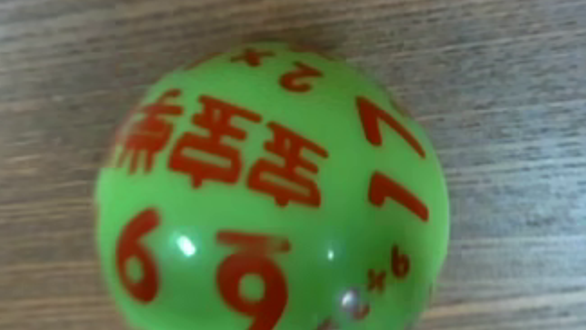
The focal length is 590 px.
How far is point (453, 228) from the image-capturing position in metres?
0.156

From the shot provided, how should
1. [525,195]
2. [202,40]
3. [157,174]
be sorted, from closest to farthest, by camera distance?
[157,174], [202,40], [525,195]

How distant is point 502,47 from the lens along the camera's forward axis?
0.136 metres

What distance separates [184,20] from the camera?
130mm

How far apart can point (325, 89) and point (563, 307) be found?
0.377 feet

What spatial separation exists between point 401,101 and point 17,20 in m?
0.090

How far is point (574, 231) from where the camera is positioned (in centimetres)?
15.8

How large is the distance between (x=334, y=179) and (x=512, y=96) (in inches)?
2.88

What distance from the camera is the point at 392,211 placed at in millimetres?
89

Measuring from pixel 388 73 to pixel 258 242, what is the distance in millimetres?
69

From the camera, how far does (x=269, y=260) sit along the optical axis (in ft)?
0.269

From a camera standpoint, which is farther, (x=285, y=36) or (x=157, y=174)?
(x=285, y=36)

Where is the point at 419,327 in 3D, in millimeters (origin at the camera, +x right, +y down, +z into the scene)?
(36, 47, 171)

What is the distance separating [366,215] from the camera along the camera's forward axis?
0.282ft

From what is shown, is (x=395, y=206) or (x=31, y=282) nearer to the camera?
(x=395, y=206)

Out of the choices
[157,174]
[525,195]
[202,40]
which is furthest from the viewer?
[525,195]

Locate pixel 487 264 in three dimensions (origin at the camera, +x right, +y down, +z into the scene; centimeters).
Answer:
(5.2, 2.7, 16.2)

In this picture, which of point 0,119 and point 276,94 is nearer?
point 276,94

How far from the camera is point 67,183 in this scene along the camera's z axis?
0.479 ft

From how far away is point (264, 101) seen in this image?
9.0cm

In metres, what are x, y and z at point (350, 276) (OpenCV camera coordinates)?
(0.008, 0.016, 0.085)

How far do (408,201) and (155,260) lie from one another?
3.9 cm

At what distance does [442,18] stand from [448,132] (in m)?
0.027
